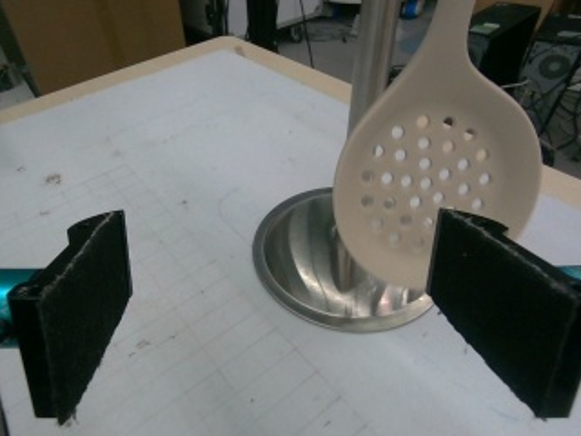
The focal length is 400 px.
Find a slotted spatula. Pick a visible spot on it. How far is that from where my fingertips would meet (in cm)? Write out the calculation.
Where the fingertips would meet: pixel (268, 247), depth ≈ 11.2 cm
Slotted spatula: pixel (442, 149), depth ≈ 18.5 cm
Forward = object depth - fingertip depth = 18.5 - 11.2 = 7.3 cm
Right of the fingertips ≈ 8.7 cm
Down from the fingertips ≈ -4.1 cm
Distance = sqrt(forward^2 + right^2 + down^2) = sqrt(7.3^2 + 8.7^2 + (-4.1)^2) = 12.1 cm
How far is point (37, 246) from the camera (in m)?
0.35
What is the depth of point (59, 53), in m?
1.79
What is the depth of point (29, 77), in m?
2.14
